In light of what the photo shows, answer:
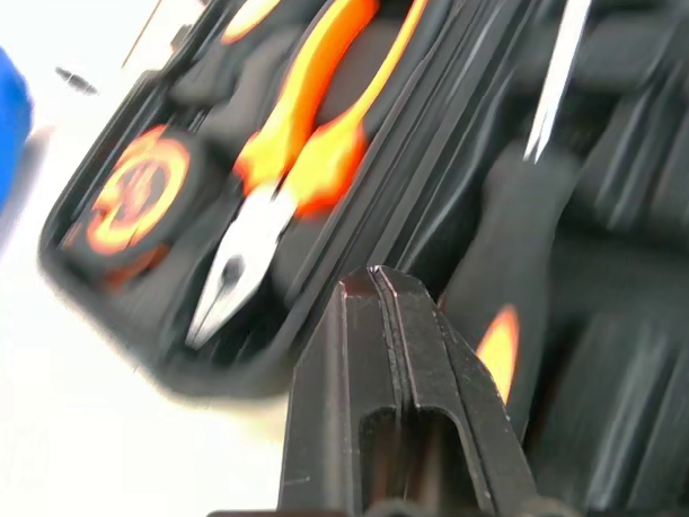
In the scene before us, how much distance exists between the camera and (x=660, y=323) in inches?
4.37

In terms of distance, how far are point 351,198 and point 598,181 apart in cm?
6.3

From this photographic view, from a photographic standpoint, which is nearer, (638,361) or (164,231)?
(638,361)

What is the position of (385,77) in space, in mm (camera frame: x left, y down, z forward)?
(-12, -55, 135)

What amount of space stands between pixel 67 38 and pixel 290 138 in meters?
0.289

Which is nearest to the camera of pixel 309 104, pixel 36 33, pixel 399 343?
pixel 399 343

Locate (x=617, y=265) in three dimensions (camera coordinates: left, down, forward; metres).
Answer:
(-0.070, 0.002, 0.113)

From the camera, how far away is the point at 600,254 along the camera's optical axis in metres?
0.112

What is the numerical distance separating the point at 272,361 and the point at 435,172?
0.203 feet

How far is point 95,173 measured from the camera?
184 millimetres

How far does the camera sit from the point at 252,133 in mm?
153

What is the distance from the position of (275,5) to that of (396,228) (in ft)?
0.406

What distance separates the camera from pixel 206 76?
0.184 m

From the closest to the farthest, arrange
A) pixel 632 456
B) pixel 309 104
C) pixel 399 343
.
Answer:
pixel 399 343
pixel 632 456
pixel 309 104

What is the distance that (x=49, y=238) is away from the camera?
17.8cm

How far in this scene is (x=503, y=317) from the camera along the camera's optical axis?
96 millimetres

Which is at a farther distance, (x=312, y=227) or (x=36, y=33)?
(x=36, y=33)

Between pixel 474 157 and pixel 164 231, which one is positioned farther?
pixel 164 231

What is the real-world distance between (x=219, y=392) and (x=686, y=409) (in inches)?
4.22

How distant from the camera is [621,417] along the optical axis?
9.3 cm

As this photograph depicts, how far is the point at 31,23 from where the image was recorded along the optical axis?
1.027 feet

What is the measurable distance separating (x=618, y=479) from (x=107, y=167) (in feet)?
0.651

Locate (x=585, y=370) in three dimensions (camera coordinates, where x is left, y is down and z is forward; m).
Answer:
(-0.053, 0.025, 0.098)
